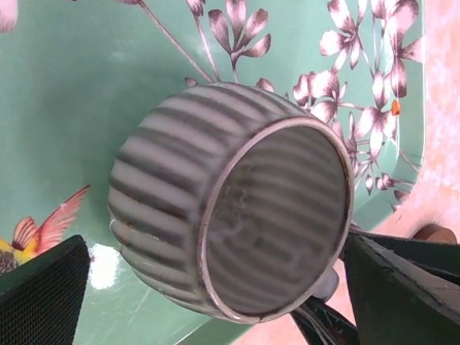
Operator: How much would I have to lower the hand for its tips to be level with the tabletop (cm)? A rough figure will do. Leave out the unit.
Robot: 9
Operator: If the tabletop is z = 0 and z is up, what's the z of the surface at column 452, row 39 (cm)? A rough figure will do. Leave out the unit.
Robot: 0
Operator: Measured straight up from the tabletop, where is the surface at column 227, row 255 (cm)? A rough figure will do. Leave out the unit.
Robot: 5
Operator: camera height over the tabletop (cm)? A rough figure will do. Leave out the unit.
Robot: 19
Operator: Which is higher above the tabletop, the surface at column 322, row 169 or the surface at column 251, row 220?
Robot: surface at column 322, row 169
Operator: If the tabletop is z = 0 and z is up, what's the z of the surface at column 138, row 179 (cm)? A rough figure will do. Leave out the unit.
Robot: 6
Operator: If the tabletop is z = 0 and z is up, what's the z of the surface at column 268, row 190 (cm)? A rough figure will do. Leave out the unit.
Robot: 5
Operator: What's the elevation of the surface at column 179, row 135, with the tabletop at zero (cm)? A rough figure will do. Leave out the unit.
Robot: 6
